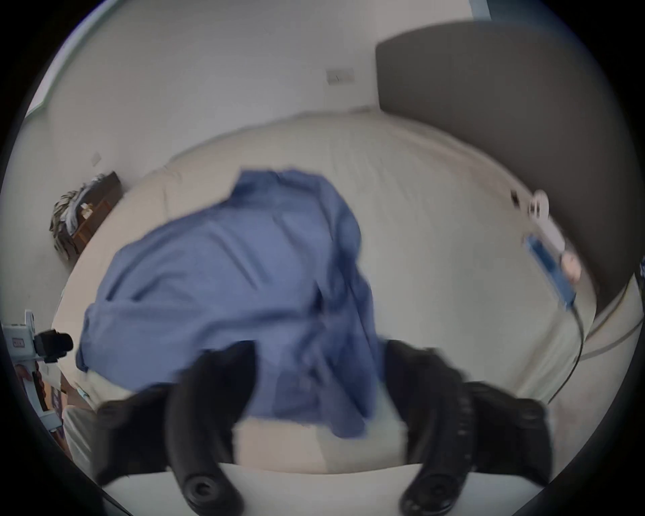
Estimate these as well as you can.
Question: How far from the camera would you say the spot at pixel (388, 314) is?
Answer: 192 mm

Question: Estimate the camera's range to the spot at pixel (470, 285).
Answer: 194 mm

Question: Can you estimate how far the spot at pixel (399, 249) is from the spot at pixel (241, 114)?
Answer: 1341 mm

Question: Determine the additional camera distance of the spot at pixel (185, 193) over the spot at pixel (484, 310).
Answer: 302 mm

